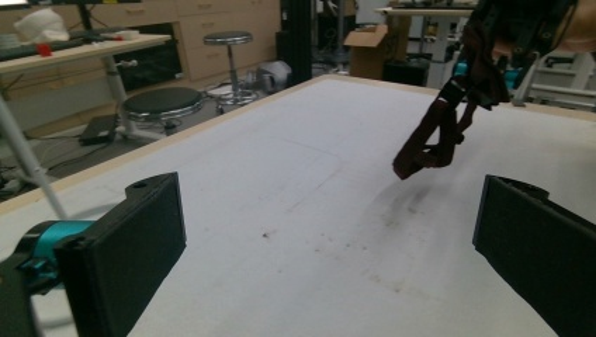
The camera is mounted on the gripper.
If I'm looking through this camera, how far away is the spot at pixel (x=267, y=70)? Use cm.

241.7 cm

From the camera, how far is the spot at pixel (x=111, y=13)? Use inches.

82.9 in

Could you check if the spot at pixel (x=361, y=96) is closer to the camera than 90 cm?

yes

